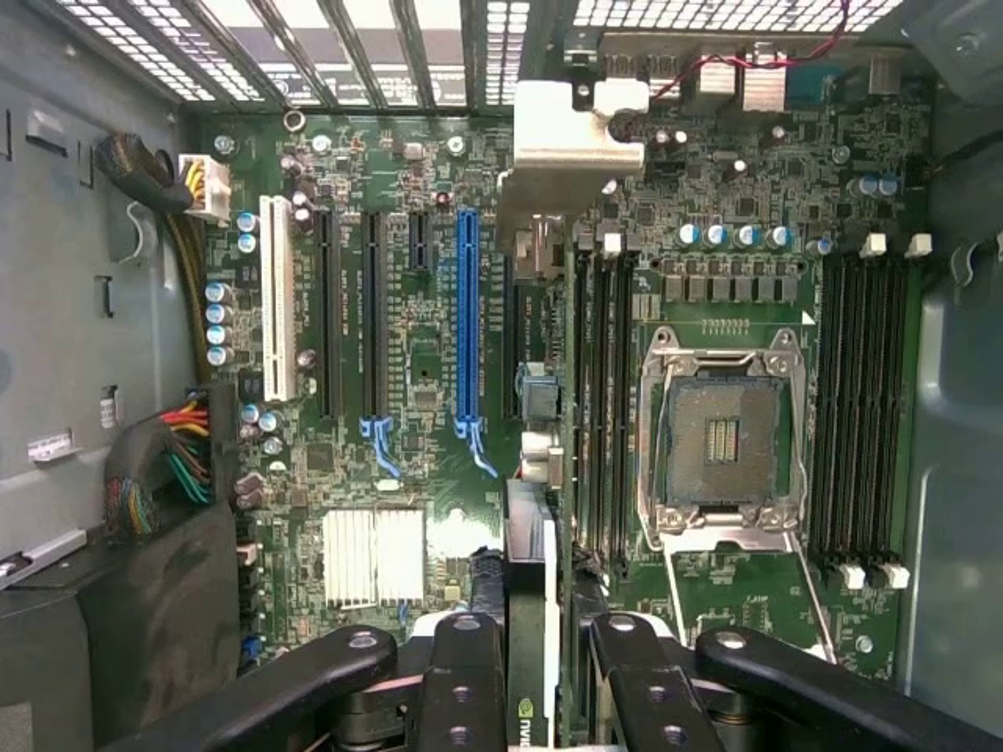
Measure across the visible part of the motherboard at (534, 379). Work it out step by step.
Physical size ≈ 31.1 cm
Edge pixels: (226, 379), (911, 379)
Size in pixels = 911 - 226 = 685 px
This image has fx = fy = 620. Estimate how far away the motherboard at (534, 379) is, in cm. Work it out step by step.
Distance from the camera = focal length × physical size / size in pixels = 620 × 31.1 / 685 = 28.1 cm
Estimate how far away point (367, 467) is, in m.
0.28
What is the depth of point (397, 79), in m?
0.23
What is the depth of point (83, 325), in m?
0.20
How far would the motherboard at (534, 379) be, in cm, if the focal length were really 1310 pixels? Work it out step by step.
Distance from the camera = focal length × physical size / size in pixels = 1310 × 31.1 / 685 = 59.5 cm
